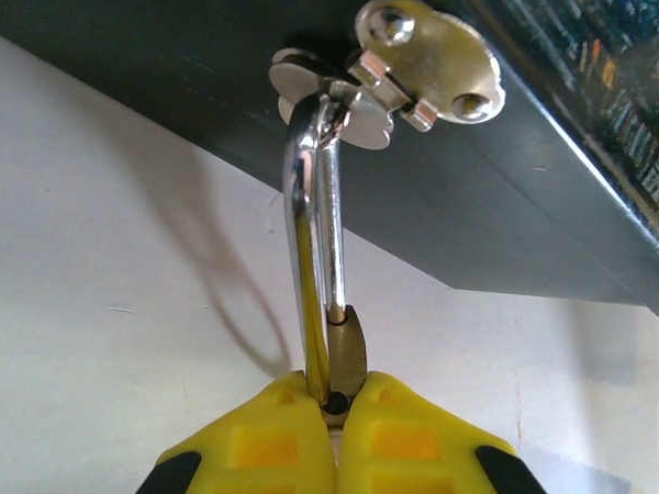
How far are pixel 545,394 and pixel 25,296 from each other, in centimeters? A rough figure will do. Approximately 23 cm.
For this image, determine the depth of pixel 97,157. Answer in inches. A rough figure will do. It's 4 in away.
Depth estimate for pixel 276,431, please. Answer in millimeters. Roughly 71 mm from the viewpoint.
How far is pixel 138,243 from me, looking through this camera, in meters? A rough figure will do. 0.11 m or so.
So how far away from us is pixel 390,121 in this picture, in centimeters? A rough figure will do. I'd say 7 cm.
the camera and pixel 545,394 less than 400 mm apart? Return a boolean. True
